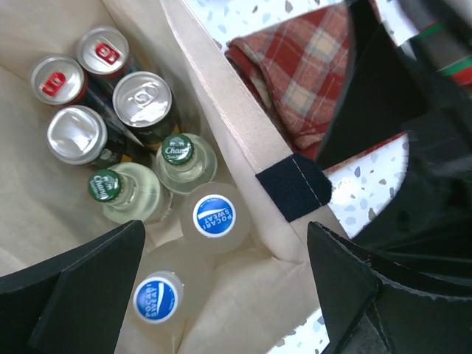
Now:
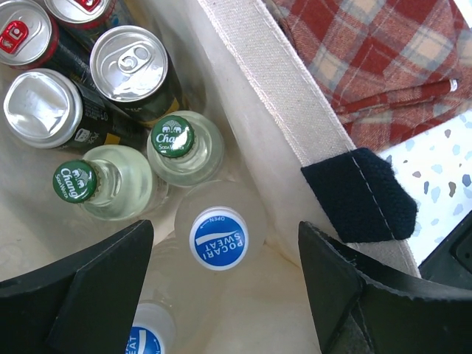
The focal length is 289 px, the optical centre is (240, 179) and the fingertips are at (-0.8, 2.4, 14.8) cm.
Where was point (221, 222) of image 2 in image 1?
[215, 202]
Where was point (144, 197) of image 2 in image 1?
[153, 204]
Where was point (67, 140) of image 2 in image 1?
[95, 157]
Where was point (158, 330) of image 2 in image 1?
[173, 284]
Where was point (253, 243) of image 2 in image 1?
[239, 220]
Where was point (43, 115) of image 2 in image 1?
[78, 139]
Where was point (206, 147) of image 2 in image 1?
[202, 160]
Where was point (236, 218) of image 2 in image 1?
[226, 199]
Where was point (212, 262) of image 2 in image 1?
[210, 231]
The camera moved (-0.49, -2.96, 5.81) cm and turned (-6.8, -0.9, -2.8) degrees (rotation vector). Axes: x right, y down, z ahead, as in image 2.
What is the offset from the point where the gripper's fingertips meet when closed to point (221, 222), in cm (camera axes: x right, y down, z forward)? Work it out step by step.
In image 1: (215, 202)
Lens distortion: small
Without the rotation = (215, 202) rotated by (6.8, 0.9, 2.8) degrees = (219, 167)
Disparity in y = 167 - 222 = -55 px
Pixels from centre = 167 - 179 = -12 px
Depth = (focal length * move down - pixels from centre * move ahead) / disparity = (289 * (-2.96) - (-12) * 5.81) / (-55) = (-855.44 - (-69.72)) / (-55) = -785.72 / (-55) = 14.3 cm
Right of the camera = (x - centre x) * depth / focal length = (221 - 240) * 14.3 / 289 = -0.9 cm
Down from the camera = (y - centre y) * depth / focal length = (222 - 179) * 14.3 / 289 = 2.1 cm
Offset = (right, down, depth) - fingertips = (-0.9, 2.1, 14.3) - (-0.8, 2.4, 14.8) = (-0.1, -0.3, -0.5) cm
Would closing now pinch that exact spot? yes
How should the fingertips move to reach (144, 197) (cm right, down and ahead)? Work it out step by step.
In image 1: (153, 204)
Lens distortion: small
Without the rotation = (153, 204) rotated by (6.8, 0.9, 2.8) degrees = (158, 165)
Disparity in y = 165 - 197 = -32 px
Pixels from centre = 165 - 179 = -14 px
Depth = (focal length * move down - pixels from centre * move ahead) / disparity = (289 * (-2.96) - (-14) * 5.81) / (-32) = (-855.44 - (-81.34)) / (-32) = -774.1 / (-32) = 24.2 cm
Right of the camera = (x - centre x) * depth / focal length = (144 - 240) * 24.2 / 289 = -8.0 cm
Down from the camera = (y - centre y) * depth / focal length = (197 - 179) * 24.2 / 289 = 1.5 cm
Offset = (right, down, depth) - fingertips = (-8.0, 1.5, 24.2) - (-0.8, 2.4, 14.8) = (-7.2, -0.9, 9.4) cm
Would closing now pinch that exact spot? no
